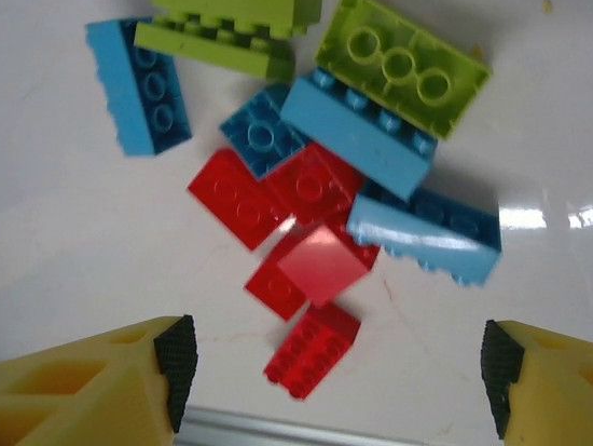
Numbering them 1 and 2 from the left in this photo, which gets number 1, the lime green brick at pixel (380, 52) or the small green brick at pixel (250, 54)?
Answer: The small green brick.
Were the small green brick at pixel (250, 54) swapped with the lime green brick at pixel (380, 52), would the small green brick at pixel (250, 54) move toward the left side of the frame?
Answer: No.
